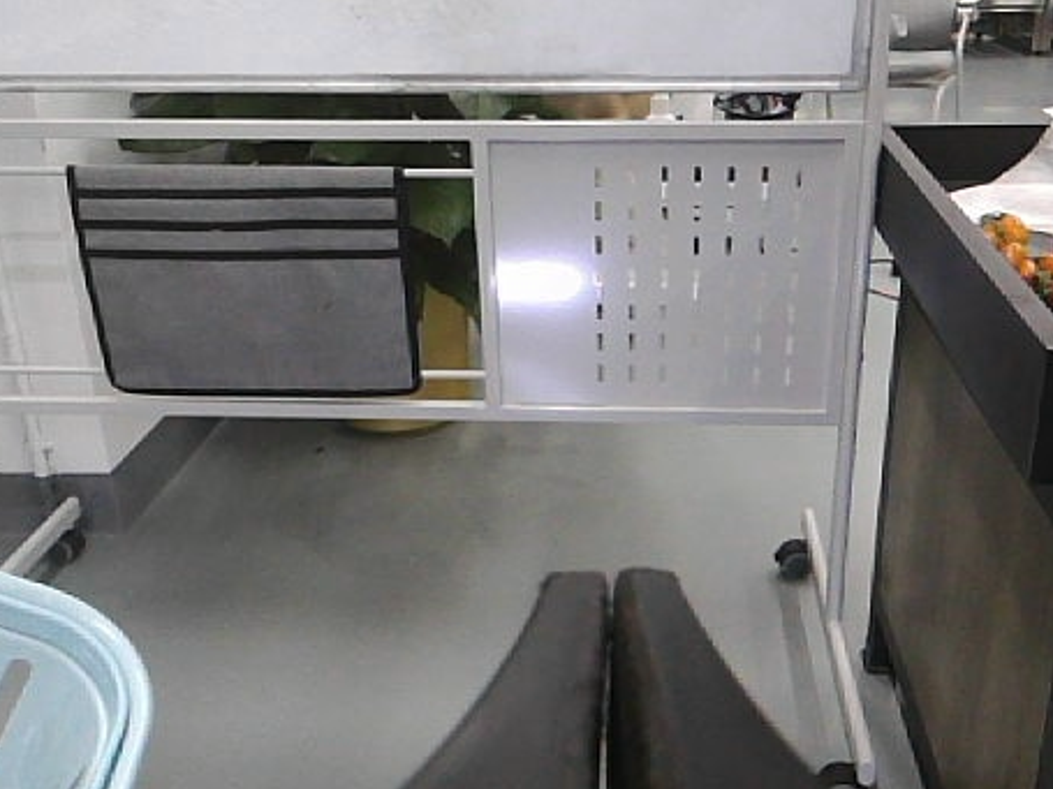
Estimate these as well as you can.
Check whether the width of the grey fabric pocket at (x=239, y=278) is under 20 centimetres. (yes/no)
No
